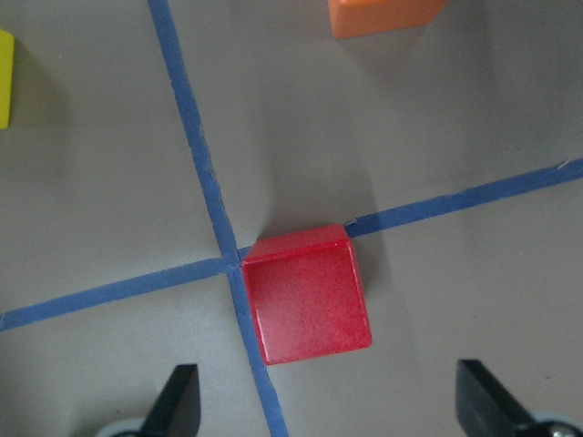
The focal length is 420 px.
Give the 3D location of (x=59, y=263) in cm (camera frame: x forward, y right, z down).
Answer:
(23.4, -12.9, 2.5)

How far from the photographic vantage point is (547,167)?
218 mm

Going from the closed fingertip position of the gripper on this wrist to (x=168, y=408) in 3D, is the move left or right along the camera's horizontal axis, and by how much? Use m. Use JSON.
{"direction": "left", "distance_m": 0.046}

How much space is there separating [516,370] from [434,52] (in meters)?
0.176

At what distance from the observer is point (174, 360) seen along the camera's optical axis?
23.9cm

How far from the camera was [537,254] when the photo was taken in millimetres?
224

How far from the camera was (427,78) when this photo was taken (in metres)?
0.215

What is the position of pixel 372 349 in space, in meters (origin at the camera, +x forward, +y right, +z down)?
(0.234, 0.043, 0.072)

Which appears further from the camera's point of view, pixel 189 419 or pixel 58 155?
pixel 58 155

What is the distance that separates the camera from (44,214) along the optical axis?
0.757 ft

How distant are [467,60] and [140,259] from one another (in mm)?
201

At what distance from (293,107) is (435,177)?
0.270 feet

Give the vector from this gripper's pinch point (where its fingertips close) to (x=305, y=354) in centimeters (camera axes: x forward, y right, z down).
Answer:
(2.6, -0.6, 0.2)

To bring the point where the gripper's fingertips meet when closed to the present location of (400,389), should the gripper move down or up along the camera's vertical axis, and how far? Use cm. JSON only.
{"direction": "down", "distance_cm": 3.8}

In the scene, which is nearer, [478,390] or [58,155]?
[478,390]

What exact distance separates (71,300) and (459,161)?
0.224 metres

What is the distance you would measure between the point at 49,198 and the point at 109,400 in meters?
0.120

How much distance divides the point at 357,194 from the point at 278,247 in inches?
2.22

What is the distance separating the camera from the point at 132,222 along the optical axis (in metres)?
0.230

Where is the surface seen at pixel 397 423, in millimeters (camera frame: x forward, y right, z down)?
(239, 59, 116)

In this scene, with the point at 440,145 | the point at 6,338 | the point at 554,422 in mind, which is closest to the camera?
the point at 554,422

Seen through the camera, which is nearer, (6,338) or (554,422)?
(554,422)

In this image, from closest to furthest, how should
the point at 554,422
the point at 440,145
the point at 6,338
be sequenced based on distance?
1. the point at 554,422
2. the point at 440,145
3. the point at 6,338

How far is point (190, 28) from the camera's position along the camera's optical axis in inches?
8.50

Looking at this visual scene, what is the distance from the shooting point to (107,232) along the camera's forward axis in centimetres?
23.1

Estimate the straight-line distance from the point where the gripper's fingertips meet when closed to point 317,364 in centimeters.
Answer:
8.0

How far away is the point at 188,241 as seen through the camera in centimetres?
23.0
